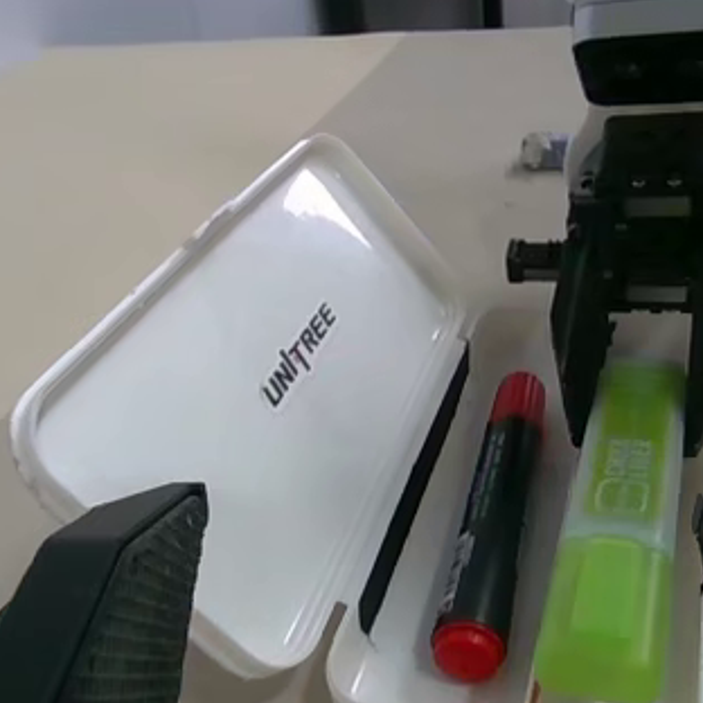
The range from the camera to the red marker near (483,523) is twenty-five centimetres.
